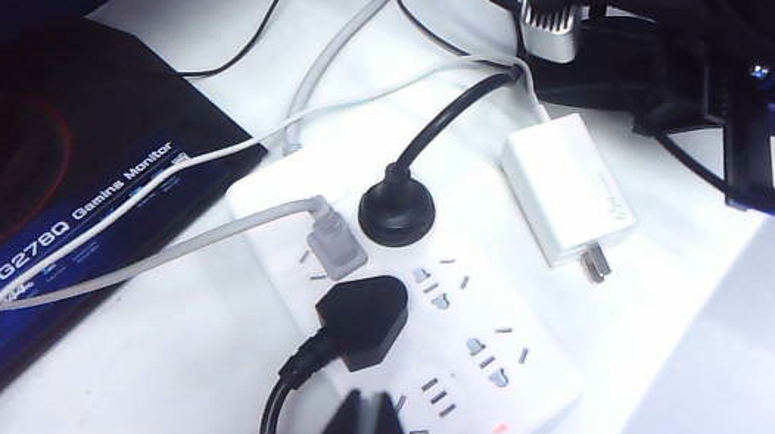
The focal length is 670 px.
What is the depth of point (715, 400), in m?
0.35
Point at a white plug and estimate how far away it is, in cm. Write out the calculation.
Location: (576, 211)
Edges: (534, 127), (608, 273)
Size in pixels = √((608 − 534)² + (273 − 127)²) = 164 px
True size ≈ 8.2 cm
Distance from the camera = focal length × true size / size in pixels = 670 × 8.2 / 164 = 33.5 cm
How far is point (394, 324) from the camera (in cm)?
28.0
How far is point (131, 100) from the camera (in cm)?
41.9
